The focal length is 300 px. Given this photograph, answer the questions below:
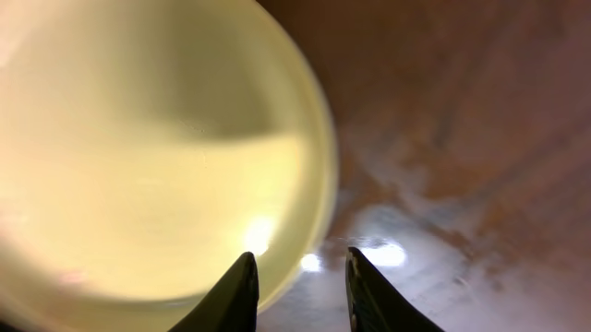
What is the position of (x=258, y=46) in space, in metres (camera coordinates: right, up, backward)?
(-0.017, 0.058, -0.146)

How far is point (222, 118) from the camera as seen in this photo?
0.153m

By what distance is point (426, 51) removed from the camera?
0.149 meters

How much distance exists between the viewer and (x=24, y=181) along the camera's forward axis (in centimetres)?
15.1

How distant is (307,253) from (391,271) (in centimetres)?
5.1

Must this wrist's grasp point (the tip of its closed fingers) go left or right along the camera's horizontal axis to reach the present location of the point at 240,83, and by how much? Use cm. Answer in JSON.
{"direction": "left", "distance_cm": 2.6}

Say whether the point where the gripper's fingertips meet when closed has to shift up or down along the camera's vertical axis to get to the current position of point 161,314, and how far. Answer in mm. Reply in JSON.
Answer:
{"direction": "down", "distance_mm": 53}

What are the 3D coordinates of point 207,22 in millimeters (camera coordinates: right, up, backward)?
(-41, 68, -142)

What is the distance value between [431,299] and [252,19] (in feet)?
0.609

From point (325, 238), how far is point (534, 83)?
0.136 m

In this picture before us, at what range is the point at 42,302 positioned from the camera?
0.549 ft

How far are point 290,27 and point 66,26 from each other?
0.104 m

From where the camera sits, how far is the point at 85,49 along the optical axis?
0.466ft

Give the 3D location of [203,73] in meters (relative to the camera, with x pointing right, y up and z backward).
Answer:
(-0.044, 0.045, -0.148)

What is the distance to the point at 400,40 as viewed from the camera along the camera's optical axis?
0.486 feet

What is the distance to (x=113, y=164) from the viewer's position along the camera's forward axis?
155 millimetres

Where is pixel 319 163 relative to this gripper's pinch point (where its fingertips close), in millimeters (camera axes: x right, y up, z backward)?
(14, 35, -65)

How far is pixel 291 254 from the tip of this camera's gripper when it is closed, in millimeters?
78

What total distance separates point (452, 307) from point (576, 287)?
0.074 m

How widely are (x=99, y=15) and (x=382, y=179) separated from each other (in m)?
0.161

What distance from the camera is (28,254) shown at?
0.521ft

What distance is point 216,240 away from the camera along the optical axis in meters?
0.167
